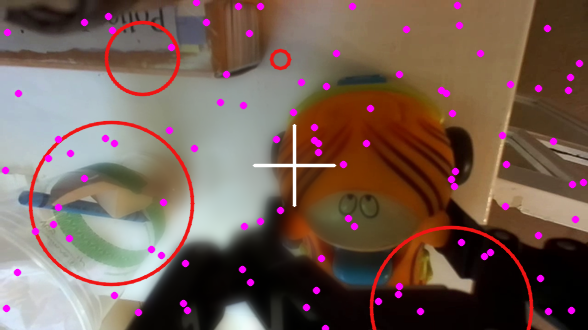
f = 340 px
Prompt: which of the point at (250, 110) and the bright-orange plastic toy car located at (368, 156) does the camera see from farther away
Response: point at (250, 110)

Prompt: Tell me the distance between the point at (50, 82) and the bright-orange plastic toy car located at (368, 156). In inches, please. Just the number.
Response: 8.3

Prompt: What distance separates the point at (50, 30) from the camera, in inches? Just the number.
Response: 5.4

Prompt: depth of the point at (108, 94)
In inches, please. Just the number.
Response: 8.3

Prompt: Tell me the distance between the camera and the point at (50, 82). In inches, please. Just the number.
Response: 8.6

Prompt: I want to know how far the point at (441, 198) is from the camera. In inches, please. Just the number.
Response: 5.3

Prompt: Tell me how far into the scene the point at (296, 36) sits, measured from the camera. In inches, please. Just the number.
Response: 6.8

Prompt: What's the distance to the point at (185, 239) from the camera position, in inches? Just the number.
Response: 9.7

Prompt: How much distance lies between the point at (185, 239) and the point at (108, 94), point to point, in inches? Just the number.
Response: 4.4

